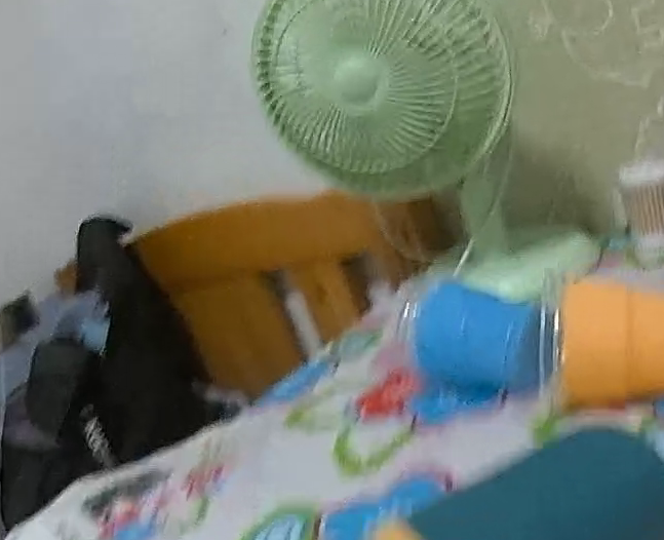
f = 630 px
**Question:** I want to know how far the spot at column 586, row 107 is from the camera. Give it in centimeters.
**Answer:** Approximately 57.5 centimeters.

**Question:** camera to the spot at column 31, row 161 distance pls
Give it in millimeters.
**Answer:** 1310 millimeters.

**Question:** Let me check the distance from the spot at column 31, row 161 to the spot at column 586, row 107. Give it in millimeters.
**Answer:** ~1179 millimeters

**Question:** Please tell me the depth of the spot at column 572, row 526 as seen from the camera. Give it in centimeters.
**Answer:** Around 18.2 centimeters.

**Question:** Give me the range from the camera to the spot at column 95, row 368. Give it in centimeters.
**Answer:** 95.1 centimeters from the camera.

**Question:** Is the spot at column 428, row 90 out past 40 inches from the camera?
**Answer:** nope

